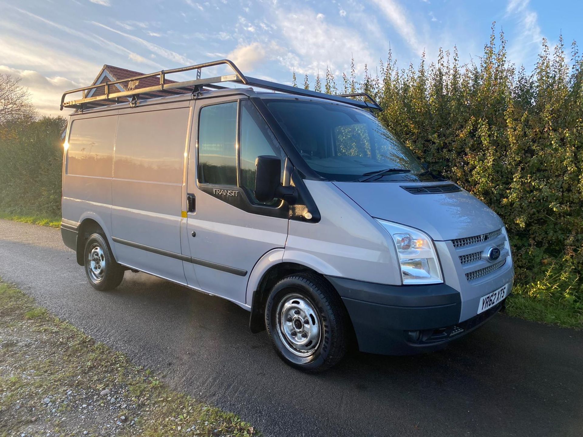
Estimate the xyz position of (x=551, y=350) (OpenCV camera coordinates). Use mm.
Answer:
(2332, 1188, 3688)

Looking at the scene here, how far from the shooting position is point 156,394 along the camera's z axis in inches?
118

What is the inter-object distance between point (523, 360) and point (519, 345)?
0.33m

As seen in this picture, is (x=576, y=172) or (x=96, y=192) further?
(x=96, y=192)

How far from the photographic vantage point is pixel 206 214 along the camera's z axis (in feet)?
12.4

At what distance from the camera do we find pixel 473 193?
5.30m

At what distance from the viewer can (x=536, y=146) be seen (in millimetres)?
4688

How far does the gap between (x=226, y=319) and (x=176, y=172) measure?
5.38 ft

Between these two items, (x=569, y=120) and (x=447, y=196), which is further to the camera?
(x=569, y=120)

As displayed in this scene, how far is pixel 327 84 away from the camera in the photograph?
7.74m

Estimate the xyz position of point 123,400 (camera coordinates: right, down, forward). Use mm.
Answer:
(-1194, 1295, 2926)

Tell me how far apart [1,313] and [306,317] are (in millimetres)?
3611

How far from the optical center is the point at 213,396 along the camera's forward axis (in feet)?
9.77

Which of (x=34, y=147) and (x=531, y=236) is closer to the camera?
(x=531, y=236)

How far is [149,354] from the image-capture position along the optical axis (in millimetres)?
3639

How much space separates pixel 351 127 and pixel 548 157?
2350 mm

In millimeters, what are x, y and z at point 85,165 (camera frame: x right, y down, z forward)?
(-2736, -699, 5453)

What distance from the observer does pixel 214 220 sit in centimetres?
372

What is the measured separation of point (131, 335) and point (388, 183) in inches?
112

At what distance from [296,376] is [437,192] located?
191cm

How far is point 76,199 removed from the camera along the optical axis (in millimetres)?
5652

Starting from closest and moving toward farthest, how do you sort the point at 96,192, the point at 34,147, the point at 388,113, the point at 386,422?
1. the point at 386,422
2. the point at 96,192
3. the point at 388,113
4. the point at 34,147

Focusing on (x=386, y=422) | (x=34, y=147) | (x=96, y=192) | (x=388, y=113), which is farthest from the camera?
(x=34, y=147)
